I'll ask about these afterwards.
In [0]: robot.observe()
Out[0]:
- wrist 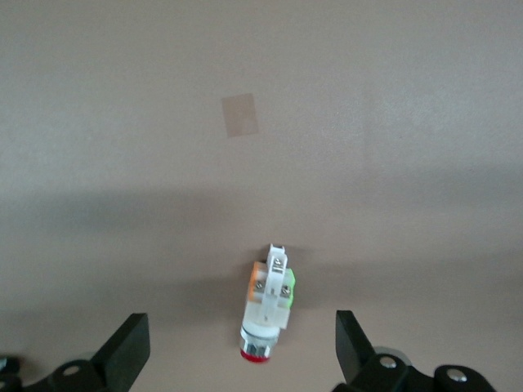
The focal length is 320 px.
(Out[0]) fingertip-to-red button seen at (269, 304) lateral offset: 1.4 cm to the right
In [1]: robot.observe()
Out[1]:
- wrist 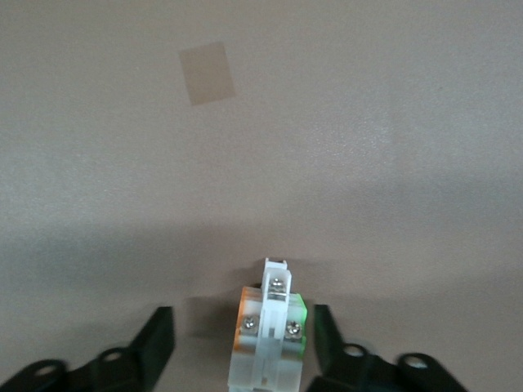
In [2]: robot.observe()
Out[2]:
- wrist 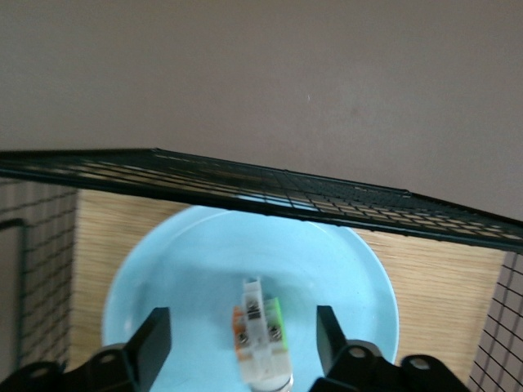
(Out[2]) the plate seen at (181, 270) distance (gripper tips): 6.2 cm
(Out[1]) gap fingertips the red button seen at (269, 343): 3.3 cm
